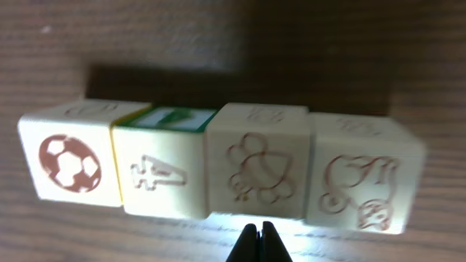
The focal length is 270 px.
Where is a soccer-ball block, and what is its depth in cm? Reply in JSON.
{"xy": [63, 131], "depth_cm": 8.1}
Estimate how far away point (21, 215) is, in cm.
13.4
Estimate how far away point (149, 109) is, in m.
0.101
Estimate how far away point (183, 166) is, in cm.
8.0
